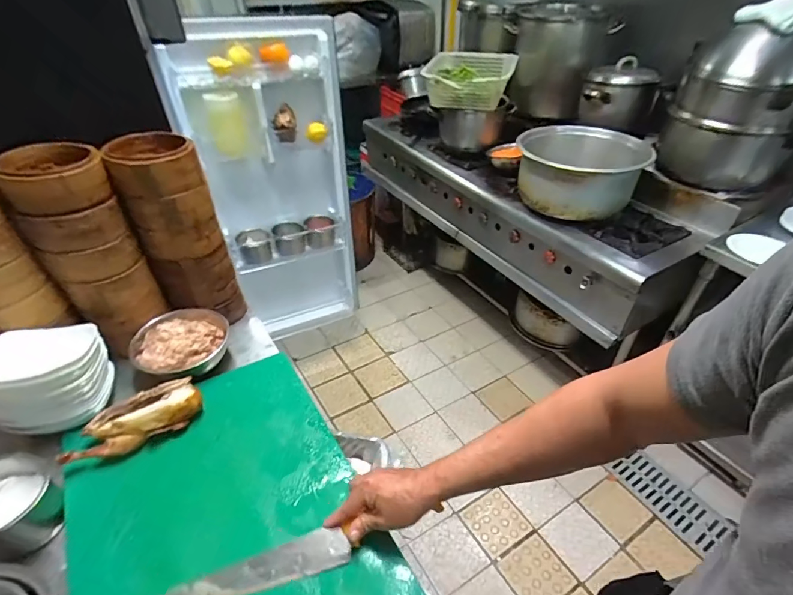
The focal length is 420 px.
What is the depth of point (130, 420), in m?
0.66
